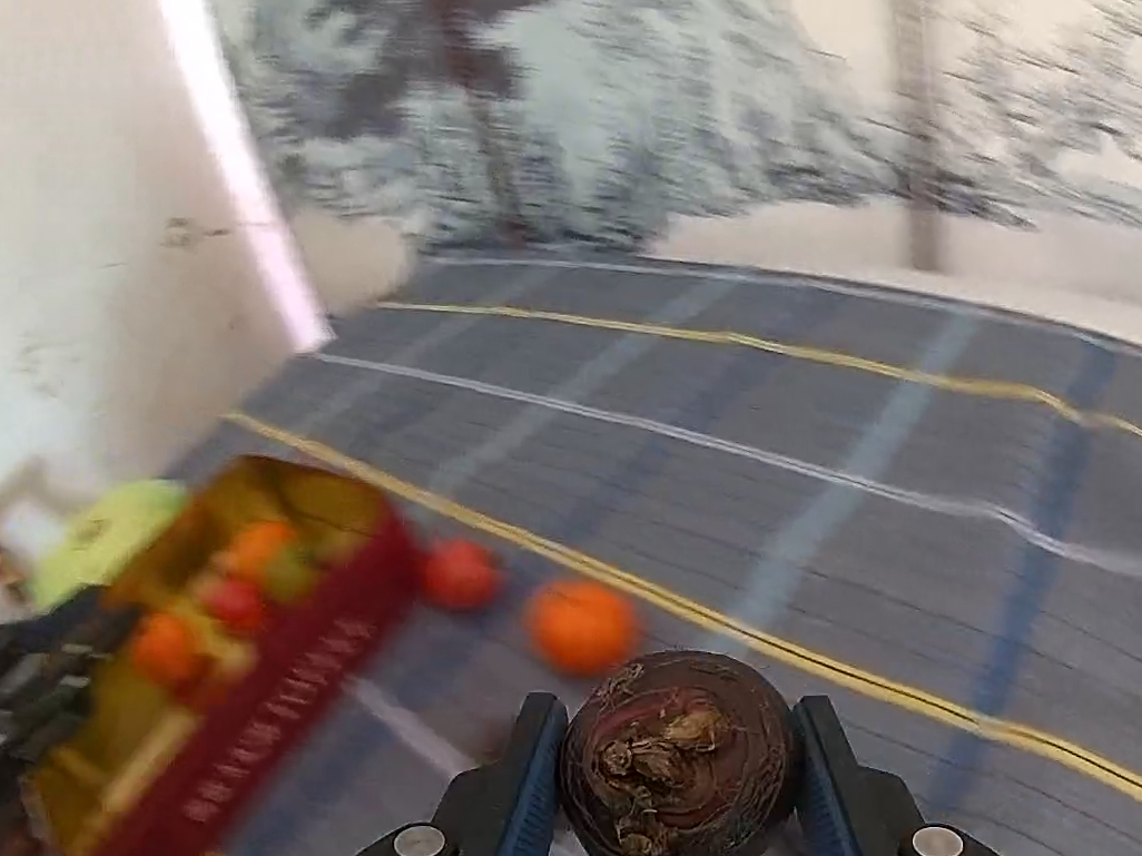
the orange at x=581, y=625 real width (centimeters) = 4.7
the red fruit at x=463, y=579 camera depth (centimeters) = 31.2
